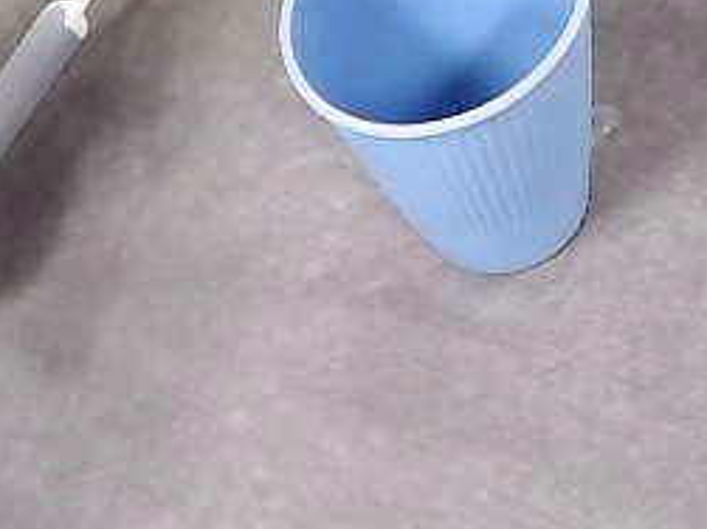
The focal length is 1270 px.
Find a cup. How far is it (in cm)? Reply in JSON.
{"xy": [435, 12], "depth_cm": 38.1}
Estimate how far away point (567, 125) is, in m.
0.343
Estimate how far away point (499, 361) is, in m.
0.402
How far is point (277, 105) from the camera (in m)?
0.470
